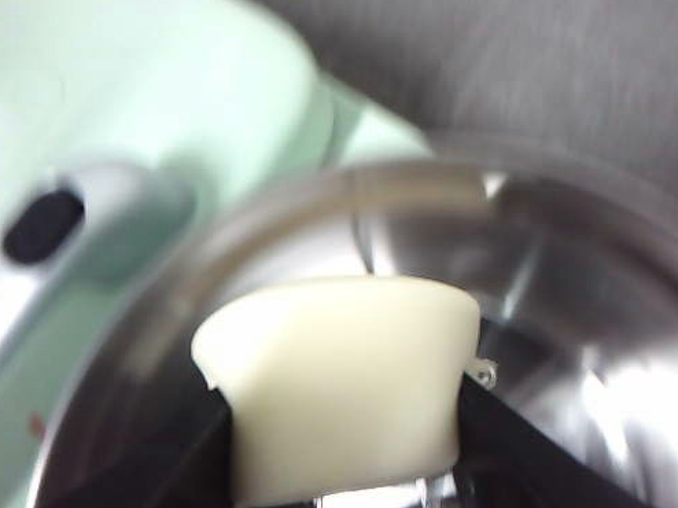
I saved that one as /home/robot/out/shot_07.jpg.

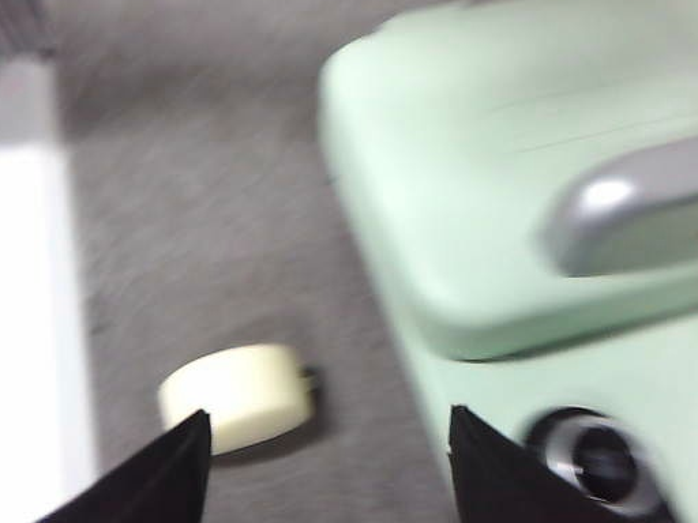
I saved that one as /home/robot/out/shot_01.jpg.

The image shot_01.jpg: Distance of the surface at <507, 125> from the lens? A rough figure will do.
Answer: 11 inches
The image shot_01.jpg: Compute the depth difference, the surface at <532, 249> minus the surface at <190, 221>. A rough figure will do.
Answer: -5 inches
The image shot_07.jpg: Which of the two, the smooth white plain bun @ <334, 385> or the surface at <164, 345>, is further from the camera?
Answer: The surface at <164, 345>
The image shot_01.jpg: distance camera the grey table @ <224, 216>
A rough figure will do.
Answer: 14 inches
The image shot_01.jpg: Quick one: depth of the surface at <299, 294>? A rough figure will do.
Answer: 13 inches
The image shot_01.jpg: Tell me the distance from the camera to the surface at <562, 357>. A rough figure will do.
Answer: 10 inches
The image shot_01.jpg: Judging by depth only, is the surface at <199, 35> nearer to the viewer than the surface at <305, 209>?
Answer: No
